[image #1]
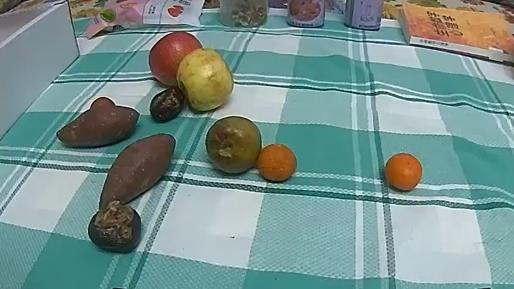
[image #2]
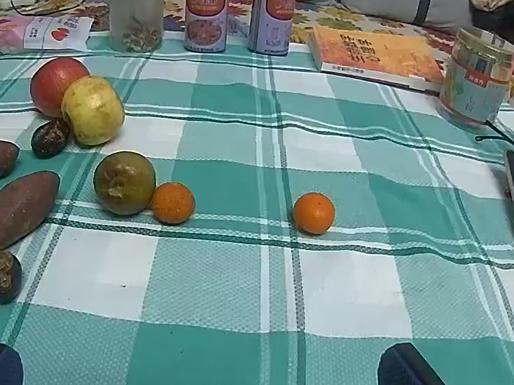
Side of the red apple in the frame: left.
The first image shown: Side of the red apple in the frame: left.
